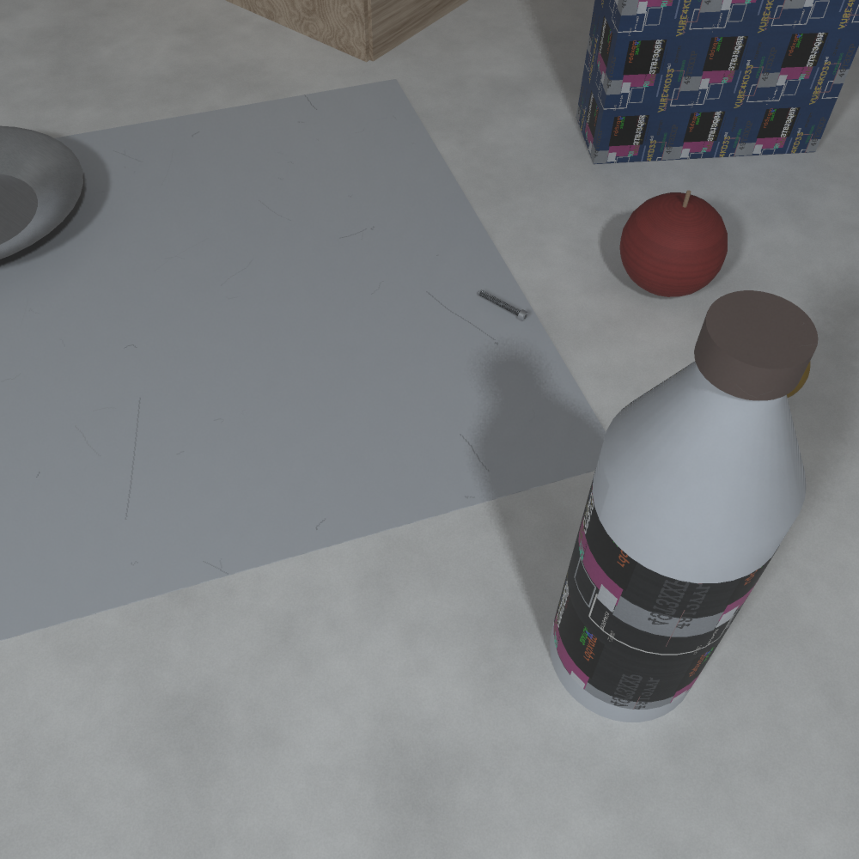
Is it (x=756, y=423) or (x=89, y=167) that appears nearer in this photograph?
(x=756, y=423)

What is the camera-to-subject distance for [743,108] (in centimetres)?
61.2

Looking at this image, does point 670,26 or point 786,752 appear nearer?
point 786,752

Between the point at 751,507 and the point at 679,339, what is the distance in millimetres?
277

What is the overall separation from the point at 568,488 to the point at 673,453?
0.196 metres

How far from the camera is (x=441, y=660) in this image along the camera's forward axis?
1.322ft

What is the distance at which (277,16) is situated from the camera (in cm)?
74.5

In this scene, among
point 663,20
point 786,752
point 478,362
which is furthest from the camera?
point 663,20

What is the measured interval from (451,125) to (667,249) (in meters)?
0.227

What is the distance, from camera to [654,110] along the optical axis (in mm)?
605

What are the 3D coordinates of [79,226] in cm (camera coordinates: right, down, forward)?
(-22.7, -13.2, 58.3)

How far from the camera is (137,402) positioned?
0.492 meters

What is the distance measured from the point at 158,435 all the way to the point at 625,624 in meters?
0.273

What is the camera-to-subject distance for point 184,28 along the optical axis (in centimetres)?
74.2

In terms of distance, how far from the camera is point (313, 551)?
1.432ft

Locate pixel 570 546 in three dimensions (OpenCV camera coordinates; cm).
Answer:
(6.9, 5.8, 44.1)

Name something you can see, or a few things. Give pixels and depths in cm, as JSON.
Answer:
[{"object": "bolt", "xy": [504, 305], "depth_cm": 53.8}]

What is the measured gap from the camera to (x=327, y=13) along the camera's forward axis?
70.7cm
